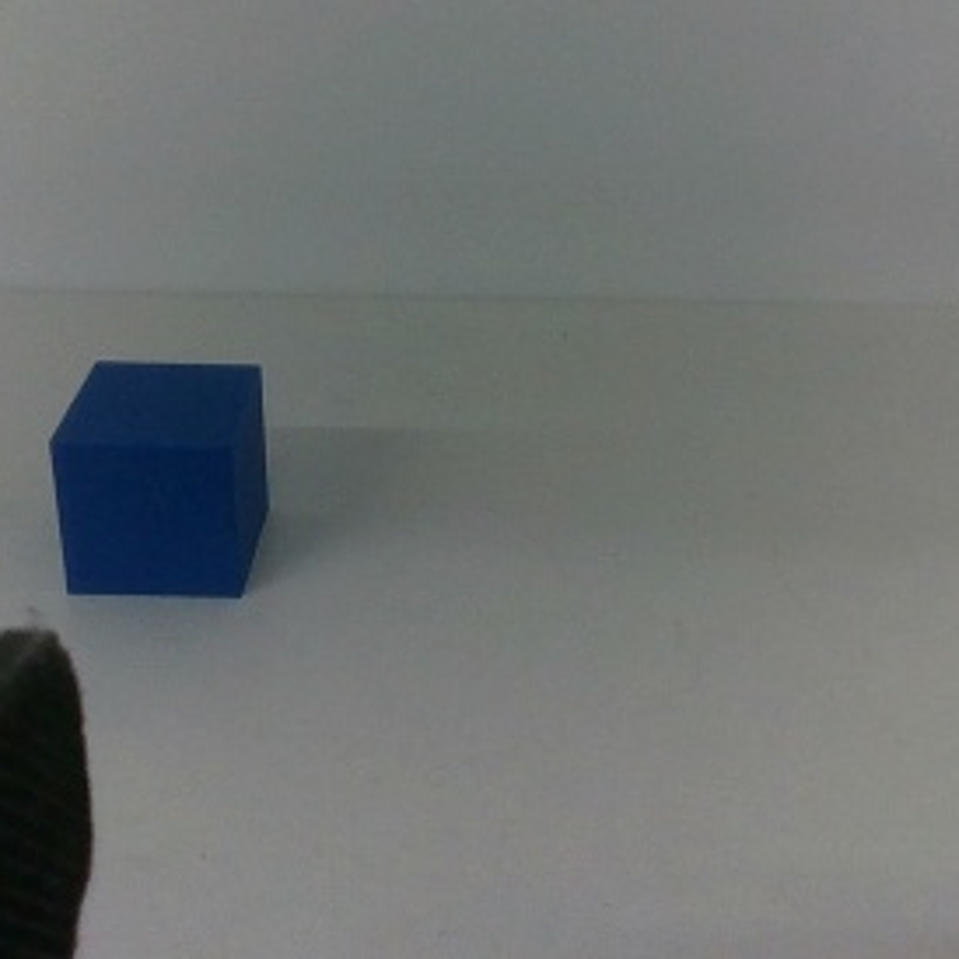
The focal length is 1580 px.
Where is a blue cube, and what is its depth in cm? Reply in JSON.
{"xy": [155, 446], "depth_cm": 43.4}
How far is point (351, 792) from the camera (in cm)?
38.5
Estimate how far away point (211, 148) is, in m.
0.632
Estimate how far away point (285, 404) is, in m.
0.572
